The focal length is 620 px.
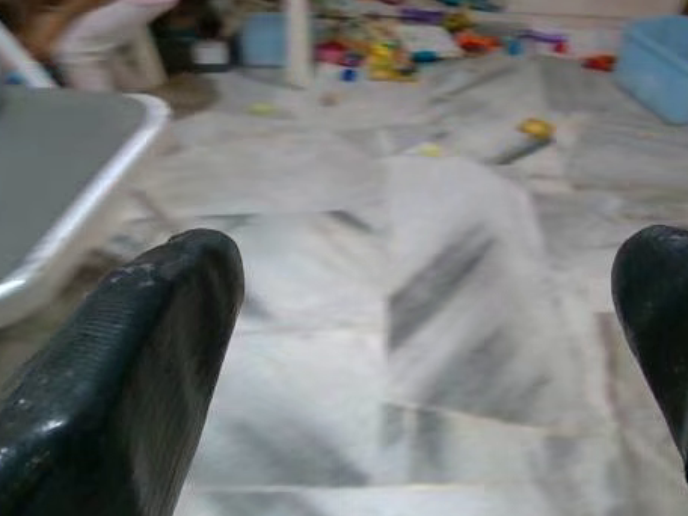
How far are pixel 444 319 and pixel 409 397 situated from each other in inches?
6.65

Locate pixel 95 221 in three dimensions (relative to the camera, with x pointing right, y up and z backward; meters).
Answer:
(-0.272, 0.041, -0.698)

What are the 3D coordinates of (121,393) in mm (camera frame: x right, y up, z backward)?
(-22, -13, -63)

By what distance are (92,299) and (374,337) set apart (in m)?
0.966

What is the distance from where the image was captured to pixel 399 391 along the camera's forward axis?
0.952 metres

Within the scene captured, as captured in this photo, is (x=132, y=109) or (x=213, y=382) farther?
(x=132, y=109)

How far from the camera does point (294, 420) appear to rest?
92.0 cm

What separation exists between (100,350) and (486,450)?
0.890 meters

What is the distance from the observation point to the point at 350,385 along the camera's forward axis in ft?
3.152

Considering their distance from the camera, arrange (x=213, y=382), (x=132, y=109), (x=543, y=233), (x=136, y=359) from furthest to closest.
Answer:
(x=543, y=233)
(x=132, y=109)
(x=213, y=382)
(x=136, y=359)

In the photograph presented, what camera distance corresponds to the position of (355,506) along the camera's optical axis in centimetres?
83.4

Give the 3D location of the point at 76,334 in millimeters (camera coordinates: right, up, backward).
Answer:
(-28, -8, -67)

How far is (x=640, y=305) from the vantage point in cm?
9.1

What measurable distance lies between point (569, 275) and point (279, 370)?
1.837 feet

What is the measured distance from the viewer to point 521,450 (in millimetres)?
881

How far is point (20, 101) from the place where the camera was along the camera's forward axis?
840mm

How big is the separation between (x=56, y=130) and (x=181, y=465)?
0.804m

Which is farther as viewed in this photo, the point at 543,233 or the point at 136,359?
the point at 543,233

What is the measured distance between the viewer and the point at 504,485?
847 mm

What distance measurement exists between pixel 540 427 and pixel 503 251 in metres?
0.379

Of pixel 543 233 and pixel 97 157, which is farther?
pixel 543 233

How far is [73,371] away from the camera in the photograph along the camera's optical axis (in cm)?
6.3

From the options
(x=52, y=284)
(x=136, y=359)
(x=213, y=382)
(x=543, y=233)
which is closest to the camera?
(x=136, y=359)
